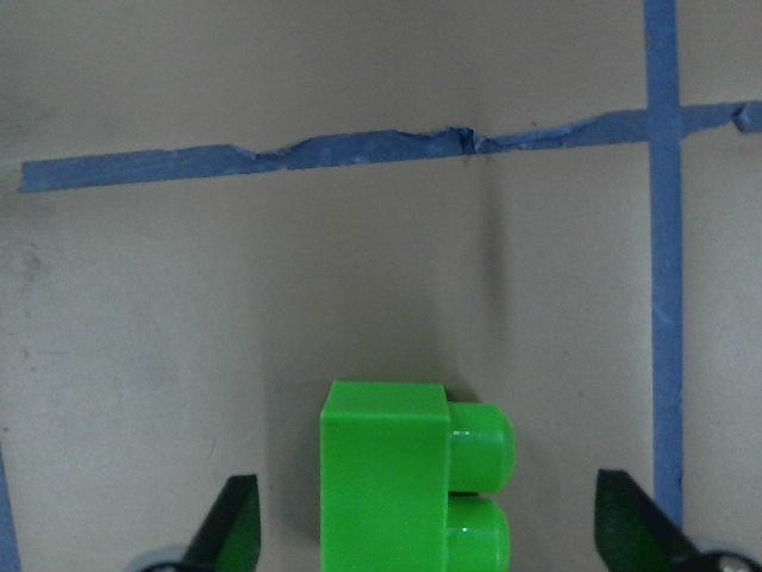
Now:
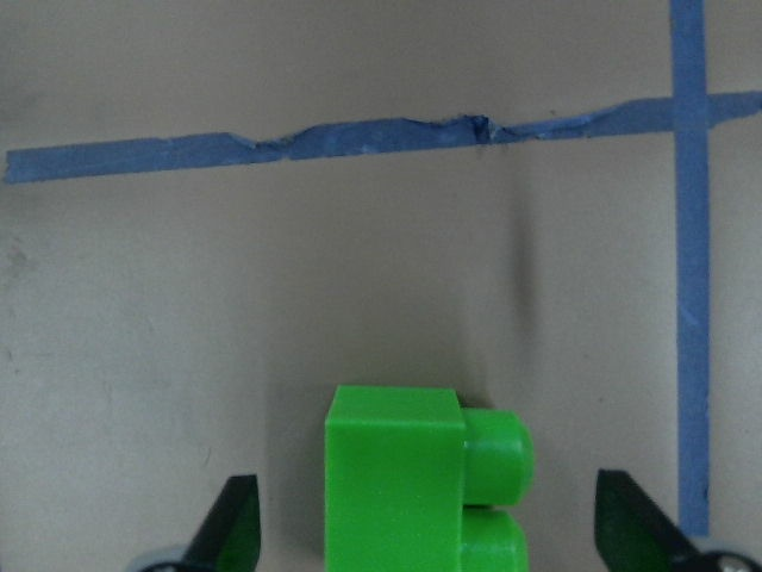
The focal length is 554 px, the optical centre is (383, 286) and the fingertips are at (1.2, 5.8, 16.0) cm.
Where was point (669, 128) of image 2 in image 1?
[644, 138]
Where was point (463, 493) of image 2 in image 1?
[449, 482]
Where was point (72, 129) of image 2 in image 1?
[82, 141]
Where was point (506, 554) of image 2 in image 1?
[490, 538]
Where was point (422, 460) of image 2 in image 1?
[410, 451]
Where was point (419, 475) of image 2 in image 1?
[407, 465]
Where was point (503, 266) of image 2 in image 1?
[487, 269]
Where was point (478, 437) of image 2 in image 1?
[462, 429]
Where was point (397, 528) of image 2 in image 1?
[387, 516]
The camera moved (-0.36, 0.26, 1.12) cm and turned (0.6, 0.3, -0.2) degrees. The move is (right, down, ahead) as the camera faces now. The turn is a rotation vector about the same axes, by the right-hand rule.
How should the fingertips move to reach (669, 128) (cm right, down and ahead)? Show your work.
Match in image 1: (644, 138)
Lens distortion: small
Without the rotation = (644, 138) rotated by (-0.6, -0.3, 0.2) degrees = (640, 145)
Shift in x = 640 − 669 = -29 px
Pixels from centre = 640 − 383 = 257 px
Depth = (focal length × move right − pixels from centre × move ahead) / shift = (554 × (-0.36) − 257 × 1.12) / (-29) = (-199.44 − 287.84) / (-29) = -487.28 / (-29) = 16.8 cm
Right of the camera = (x − centre x) × depth / focal length = (669 − 383) × 16.8 / 554 = 8.7 cm
Down from the camera = (y − centre y) × depth / focal length = (128 − 286) × 16.8 / 554 = -4.8 cm
Offset = (right, down, depth) − fingertips = (8.7, -4.8, 16.8) − (1.2, 5.8, 16.0) = (7.5, -10.6, 0.8) cm
Between the fingers? no
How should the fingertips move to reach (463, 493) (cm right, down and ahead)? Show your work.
Match in image 1: (449, 482)
Lens distortion: small
Without the rotation = (449, 482) rotated by (-0.6, -0.3, 0.2) degrees = (446, 489)
Shift in x = 446 − 463 = -17 px
Pixels from centre = 446 − 383 = 63 px
Depth = (focal length × move right − pixels from centre × move ahead) / shift = (554 × (-0.36) − 63 × 1.12) / (-17) = (-199.44 − 70.56) / (-17) = -270 / (-17) = 15.9 cm
Right of the camera = (x − centre x) × depth / focal length = (463 − 383) × 15.9 / 554 = 2.3 cm
Down from the camera = (y − centre y) × depth / focal length = (493 − 286) × 15.9 / 554 = 5.9 cm
Offset = (right, down, depth) − fingertips = (2.3, 5.9, 15.9) − (1.2, 5.8, 16.0) = (1.1, 0.1, -0.1) cm
Between the fingers? yes
